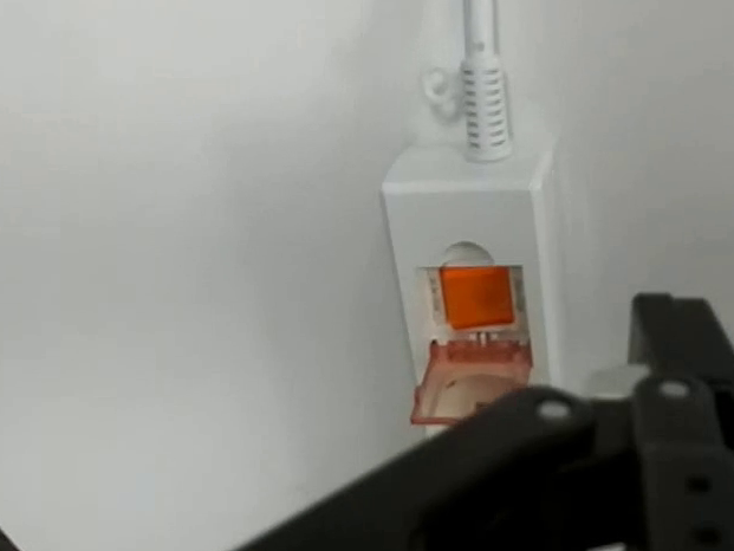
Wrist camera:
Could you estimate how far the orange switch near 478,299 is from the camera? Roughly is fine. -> 25 centimeters
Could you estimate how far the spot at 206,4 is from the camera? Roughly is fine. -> 28 centimeters
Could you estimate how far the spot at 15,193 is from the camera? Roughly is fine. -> 34 centimeters
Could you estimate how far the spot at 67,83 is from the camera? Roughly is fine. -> 31 centimeters
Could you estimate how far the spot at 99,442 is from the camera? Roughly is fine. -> 39 centimeters
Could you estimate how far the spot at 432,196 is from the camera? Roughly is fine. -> 24 centimeters
